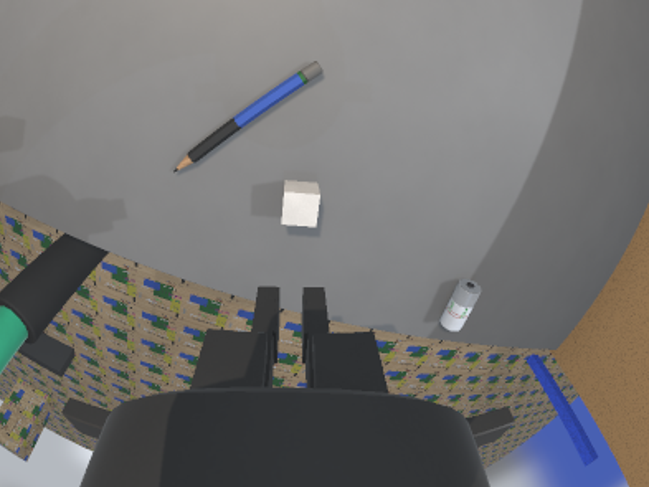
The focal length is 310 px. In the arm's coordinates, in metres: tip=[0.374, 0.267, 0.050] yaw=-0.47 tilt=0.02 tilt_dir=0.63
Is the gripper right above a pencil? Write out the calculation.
Pencil: at (251, 113)
Spot straight below the gripper: (291, 179)
Gap right in the image ≈ -0.027 m
Gap up in the image ≈ 0.051 m
Image right, in the arm's axes = (cos(yaw), sin(yaw)) = (cos(-0.47), sin(-0.47)) = (0.892, -0.453)
Image up, in the arm's axes = (-sin(yaw), cos(yaw)) = (0.453, 0.892)
Move = gap right × image right + gap up × image up = -0.027 × (0.892, -0.453) + 0.051 × (0.453, 0.892) = (-0.001, 0.058) m
New position = tip + move = (0.374, 0.267) + (-0.001, 0.058) = (0.373, 0.325) m
Distance to move = √((-0.001)² + 0.058²) = 0.058 m
Lined up (within 0.02 m)? 0.058 ≥ 0.02, so no
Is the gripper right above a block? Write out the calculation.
Block: at (301, 203)
Spot straight below the gripper: (291, 179)
Gap right in the image ≈ 0.007 m
Gap up in the image ≈ -0.010 m
Image right, in the arm's axes = (cos(yaw), sin(yaw)) = (cos(-0.47), sin(-0.47)) = (0.892, -0.453)
Image up, in the arm's axes = (-sin(yaw), cos(yaw)) = (0.453, 0.892)
Move = gap right × image right + gap up × image up = 0.007 × (0.892, -0.453) + (-0.010) × (0.453, 0.892) = (0.002, -0.012) m
New position = tip + move = (0.374, 0.267) + (0.002, -0.012) = (0.376, 0.255) m
Distance to move = √(0.002² + (-0.012)²) = 0.012 m
Lined up (within 0.02 m)? 0.012 < 0.02, so yes
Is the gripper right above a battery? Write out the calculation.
Battery: at (459, 304)
Spot straight below the gripper: (291, 179)
Gap right in the image ≈ 0.165 m
Gap up in the image ≈ -0.115 m
Image right, in the arm's axes = (cos(yaw), sin(yaw)) = (cos(-0.47), sin(-0.47)) = (0.892, -0.453)
Image up, in the arm's axes = (-sin(yaw), cos(yaw)) = (0.453, 0.892)
Move = gap right × image right + gap up × image up = 0.165 × (0.892, -0.453) + (-0.115) × (0.453, 0.892) = (0.095, -0.177) m
New position = tip + move = (0.374, 0.267) + (0.095, -0.177) = (0.469, 0.090) m
Distance to move = √(0.095² + (-0.177)²) = 0.201 m
Lined up (within 0.02 m)? 0.201 ≥ 0.02, so no
